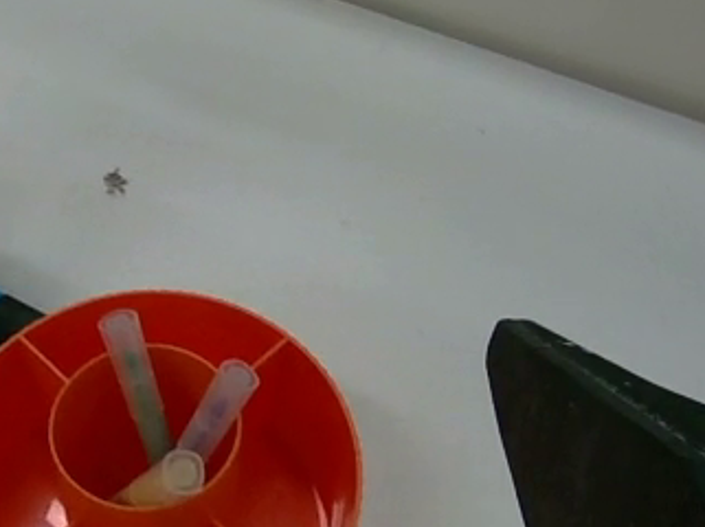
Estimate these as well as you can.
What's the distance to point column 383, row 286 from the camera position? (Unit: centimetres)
Somewhere near 48.4 cm.

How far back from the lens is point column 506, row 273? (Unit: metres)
Approximately 0.503 m.

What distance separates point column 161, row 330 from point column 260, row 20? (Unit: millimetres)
They're about 354 mm apart.

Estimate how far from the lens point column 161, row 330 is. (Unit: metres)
It's about 0.350 m away.

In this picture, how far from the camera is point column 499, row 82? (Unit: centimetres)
About 62.2 cm from the camera.

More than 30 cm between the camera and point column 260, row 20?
Yes

